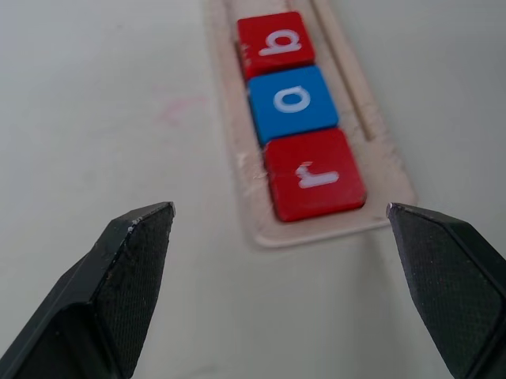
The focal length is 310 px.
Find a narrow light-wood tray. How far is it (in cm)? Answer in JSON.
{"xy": [387, 181], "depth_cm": 11.1}
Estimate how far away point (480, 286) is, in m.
0.06
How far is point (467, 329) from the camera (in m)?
0.06
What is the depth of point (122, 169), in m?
0.12
